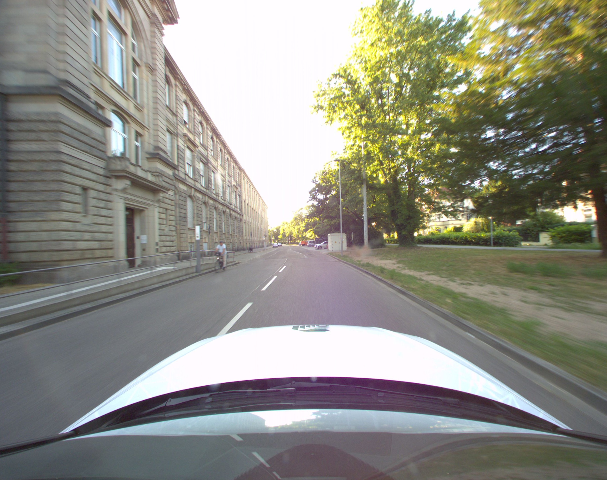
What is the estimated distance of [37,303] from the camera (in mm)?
5517

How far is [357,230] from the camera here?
37652 millimetres

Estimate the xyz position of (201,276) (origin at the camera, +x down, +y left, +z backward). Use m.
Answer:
(1.86, 5.23, -11.15)

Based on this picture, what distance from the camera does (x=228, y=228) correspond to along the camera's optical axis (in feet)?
109

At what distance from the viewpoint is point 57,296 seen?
619 cm

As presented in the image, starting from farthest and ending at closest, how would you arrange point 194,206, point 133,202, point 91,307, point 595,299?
point 194,206 → point 133,202 → point 91,307 → point 595,299

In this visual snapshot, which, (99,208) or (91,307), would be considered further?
(99,208)

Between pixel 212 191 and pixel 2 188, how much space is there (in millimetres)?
21033

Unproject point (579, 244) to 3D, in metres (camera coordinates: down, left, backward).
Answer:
(0.39, -19.63, -16.41)

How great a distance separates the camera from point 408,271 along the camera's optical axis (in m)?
9.48

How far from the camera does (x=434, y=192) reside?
80.4 feet

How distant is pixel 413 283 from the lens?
7.14 m

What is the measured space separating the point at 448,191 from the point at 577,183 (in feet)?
15.6

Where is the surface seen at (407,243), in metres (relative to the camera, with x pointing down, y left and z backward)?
(0.42, -9.70, -22.01)

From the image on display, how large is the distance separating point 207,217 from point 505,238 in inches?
1255

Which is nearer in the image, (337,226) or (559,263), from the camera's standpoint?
(559,263)

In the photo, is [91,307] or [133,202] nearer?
[91,307]

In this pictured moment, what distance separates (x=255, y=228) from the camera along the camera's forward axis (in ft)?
196

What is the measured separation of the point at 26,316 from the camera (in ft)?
15.5

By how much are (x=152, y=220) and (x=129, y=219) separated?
3.41 ft

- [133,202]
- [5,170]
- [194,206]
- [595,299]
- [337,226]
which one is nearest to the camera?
[595,299]

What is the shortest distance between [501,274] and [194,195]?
22.9 meters

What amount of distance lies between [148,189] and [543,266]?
685 inches
